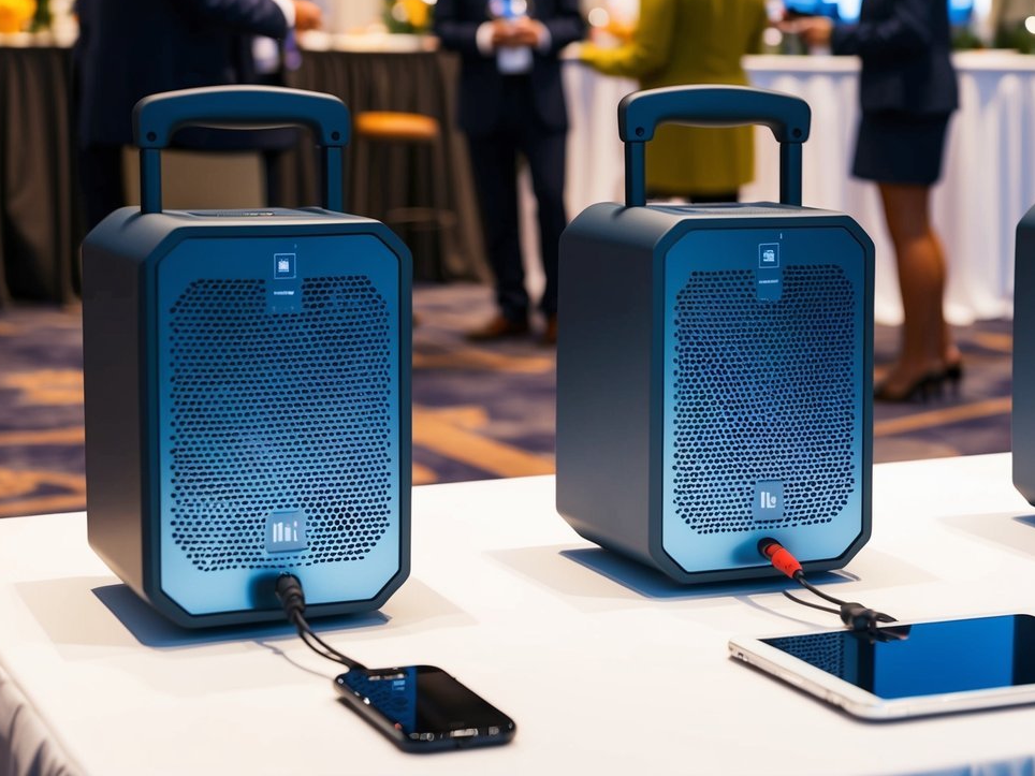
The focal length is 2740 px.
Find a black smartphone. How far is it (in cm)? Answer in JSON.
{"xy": [424, 707], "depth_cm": 158.8}
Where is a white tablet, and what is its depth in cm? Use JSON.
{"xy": [961, 663], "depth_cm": 163.7}
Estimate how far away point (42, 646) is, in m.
1.665
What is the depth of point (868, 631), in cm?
167.1
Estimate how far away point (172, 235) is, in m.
1.654
